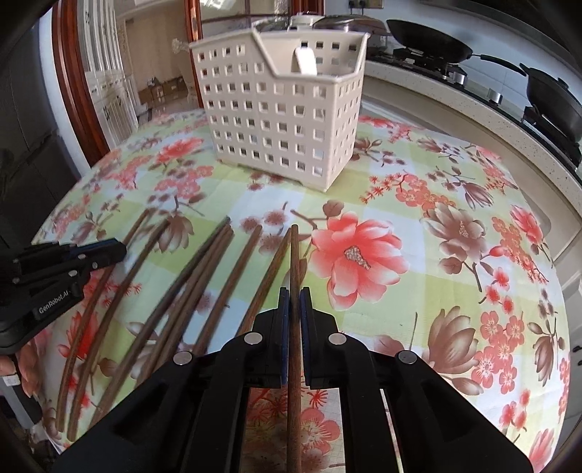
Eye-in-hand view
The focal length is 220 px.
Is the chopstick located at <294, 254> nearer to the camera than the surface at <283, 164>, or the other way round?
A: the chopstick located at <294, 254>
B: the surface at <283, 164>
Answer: A: the chopstick located at <294, 254>
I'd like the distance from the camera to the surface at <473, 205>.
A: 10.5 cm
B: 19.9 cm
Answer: B: 19.9 cm
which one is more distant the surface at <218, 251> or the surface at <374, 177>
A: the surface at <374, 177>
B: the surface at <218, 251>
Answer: A: the surface at <374, 177>
